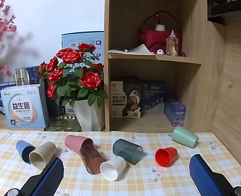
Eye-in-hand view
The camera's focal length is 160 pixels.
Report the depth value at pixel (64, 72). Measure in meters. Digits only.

0.611

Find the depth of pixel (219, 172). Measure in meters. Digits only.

0.470

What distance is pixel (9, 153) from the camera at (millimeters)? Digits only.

555

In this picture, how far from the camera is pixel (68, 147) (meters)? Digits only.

0.613

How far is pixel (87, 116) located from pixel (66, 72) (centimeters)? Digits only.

24.3

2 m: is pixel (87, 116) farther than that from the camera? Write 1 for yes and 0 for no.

0

